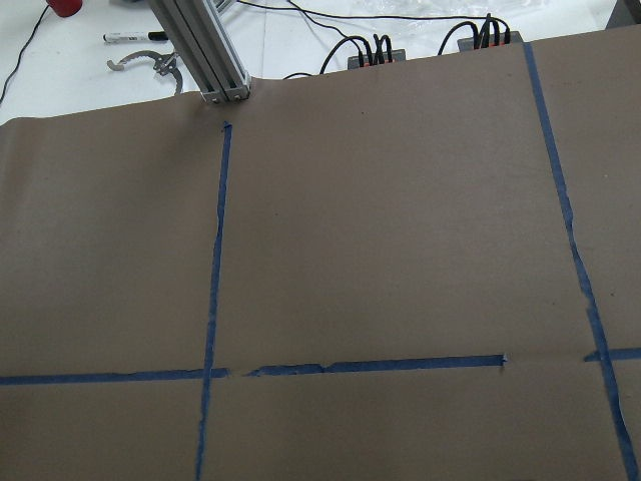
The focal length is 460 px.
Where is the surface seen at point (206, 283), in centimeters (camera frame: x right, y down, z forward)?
(-13.6, 5.2, 54.7)

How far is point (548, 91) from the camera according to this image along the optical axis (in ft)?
1.839

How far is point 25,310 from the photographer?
584mm

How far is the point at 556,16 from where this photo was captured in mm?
731

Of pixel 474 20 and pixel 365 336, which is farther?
pixel 474 20

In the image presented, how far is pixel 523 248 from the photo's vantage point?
0.488 metres

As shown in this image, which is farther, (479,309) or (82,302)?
(82,302)

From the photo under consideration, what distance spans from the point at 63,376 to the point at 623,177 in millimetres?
664

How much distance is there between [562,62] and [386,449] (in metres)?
0.499

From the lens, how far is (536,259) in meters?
0.480

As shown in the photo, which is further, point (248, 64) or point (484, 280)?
point (248, 64)

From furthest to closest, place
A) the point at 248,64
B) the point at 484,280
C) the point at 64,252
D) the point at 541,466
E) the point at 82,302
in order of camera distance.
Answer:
the point at 248,64 > the point at 64,252 > the point at 82,302 > the point at 484,280 > the point at 541,466

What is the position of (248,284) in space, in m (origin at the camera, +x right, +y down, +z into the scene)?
(-0.084, 0.052, 0.535)

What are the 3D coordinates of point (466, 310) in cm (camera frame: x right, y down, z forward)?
(14.8, 7.3, 47.3)

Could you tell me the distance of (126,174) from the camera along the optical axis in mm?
642

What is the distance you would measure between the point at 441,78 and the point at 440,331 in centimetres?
33.0

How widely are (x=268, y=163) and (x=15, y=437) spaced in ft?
1.410

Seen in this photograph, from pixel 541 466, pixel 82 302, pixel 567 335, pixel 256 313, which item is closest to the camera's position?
pixel 541 466

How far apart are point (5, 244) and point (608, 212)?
75.3 centimetres

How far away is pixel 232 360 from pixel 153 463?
5.01 inches

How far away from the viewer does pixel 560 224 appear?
49.0 cm

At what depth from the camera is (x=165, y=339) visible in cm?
52.8

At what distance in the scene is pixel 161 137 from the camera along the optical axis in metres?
0.657
